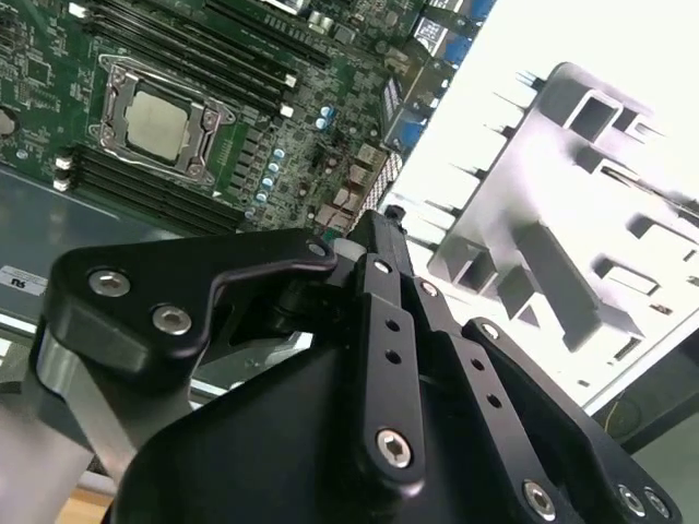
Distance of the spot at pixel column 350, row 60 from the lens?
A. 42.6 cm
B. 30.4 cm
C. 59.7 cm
B. 30.4 cm
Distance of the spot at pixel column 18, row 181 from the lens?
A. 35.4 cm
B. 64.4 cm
A. 35.4 cm
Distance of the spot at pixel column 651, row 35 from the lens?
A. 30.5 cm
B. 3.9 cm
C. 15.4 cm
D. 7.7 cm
A. 30.5 cm
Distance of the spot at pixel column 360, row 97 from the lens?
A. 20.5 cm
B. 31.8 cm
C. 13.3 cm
B. 31.8 cm
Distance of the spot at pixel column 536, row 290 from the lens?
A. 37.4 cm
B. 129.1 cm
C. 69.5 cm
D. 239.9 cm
A. 37.4 cm
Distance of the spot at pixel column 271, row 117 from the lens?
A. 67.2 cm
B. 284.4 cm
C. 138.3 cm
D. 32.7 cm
D. 32.7 cm
